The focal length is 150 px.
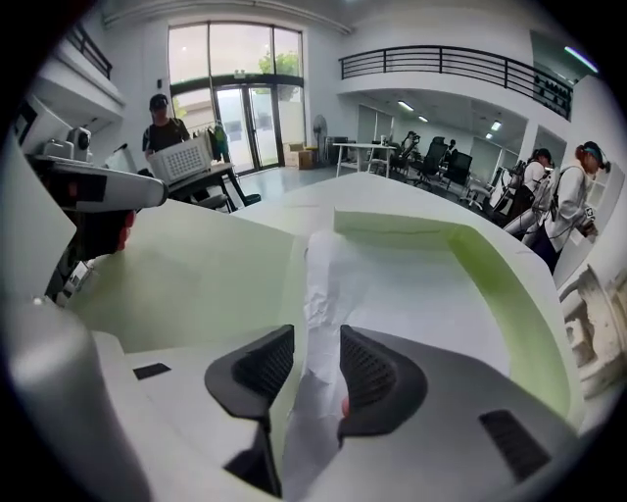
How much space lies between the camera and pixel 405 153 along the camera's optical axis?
10.847 ft

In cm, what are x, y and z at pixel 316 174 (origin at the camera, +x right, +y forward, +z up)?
(-1.4, 397.8, 222.3)

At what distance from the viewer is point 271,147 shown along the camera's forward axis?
169.79 inches

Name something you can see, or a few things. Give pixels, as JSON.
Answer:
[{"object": "raised paper", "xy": [318, 285]}]

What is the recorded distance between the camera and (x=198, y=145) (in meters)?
1.01

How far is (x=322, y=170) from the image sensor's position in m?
4.28

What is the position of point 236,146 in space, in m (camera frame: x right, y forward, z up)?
(-2.490, 3.699, 3.241)

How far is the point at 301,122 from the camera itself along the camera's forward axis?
167.91 inches

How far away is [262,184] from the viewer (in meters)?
3.44

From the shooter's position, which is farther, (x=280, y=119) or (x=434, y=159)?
(x=280, y=119)

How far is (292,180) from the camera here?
3.56m

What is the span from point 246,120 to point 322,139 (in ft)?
8.26

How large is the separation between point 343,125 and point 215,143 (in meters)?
4.84

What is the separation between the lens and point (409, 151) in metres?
3.19

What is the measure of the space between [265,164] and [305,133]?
1.83m

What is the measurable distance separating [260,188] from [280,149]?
93.41 inches
